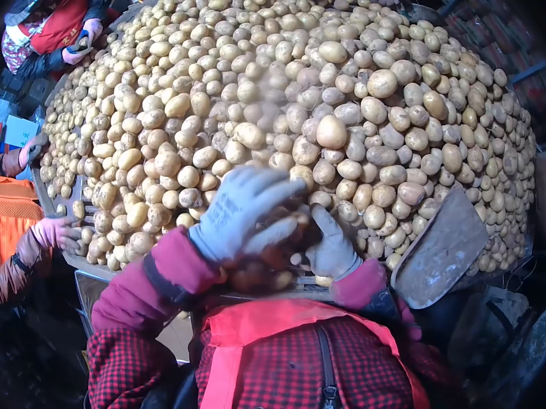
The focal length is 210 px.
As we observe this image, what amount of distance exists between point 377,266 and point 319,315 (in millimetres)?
172

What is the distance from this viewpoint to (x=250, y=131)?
362 mm

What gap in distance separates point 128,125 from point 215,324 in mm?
405

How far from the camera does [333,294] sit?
1.098ft

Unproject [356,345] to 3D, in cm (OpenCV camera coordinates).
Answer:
(8.7, 14.4, 16.7)

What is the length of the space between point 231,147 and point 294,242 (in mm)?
208

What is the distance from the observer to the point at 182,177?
345 mm

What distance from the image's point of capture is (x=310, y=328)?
204 mm

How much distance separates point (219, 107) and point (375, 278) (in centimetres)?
42.7

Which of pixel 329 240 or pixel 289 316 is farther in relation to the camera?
pixel 329 240

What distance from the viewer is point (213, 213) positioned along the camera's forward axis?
0.26m

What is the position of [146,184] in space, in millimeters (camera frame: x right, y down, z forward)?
(-252, -41, 366)

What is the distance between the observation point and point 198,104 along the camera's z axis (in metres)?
0.36

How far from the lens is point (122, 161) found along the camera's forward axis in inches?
12.86

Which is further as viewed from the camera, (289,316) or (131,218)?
(131,218)

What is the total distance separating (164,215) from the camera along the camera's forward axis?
35.5cm

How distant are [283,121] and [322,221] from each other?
19.5 centimetres

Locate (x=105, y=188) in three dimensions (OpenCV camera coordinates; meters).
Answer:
(-0.341, -0.034, 0.328)

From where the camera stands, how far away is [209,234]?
9.98 inches

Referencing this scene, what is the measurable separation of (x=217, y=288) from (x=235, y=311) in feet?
0.57
